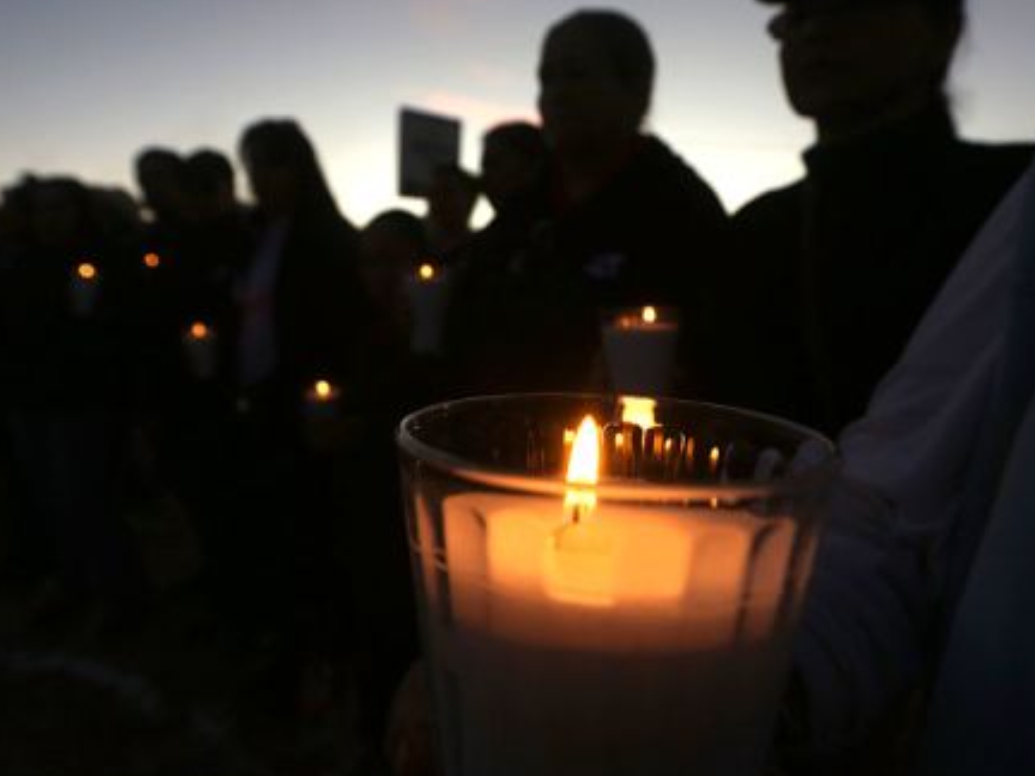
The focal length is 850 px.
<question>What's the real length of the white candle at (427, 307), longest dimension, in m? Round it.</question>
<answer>~0.19 metres</answer>
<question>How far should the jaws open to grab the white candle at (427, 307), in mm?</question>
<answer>~74 millimetres</answer>
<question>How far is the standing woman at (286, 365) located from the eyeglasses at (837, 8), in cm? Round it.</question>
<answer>~146 centimetres</answer>
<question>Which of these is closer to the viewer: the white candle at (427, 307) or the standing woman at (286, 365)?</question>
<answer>The white candle</answer>
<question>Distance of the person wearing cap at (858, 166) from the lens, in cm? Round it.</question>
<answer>~111 centimetres</answer>
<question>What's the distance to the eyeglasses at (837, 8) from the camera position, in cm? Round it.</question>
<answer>~113 centimetres</answer>
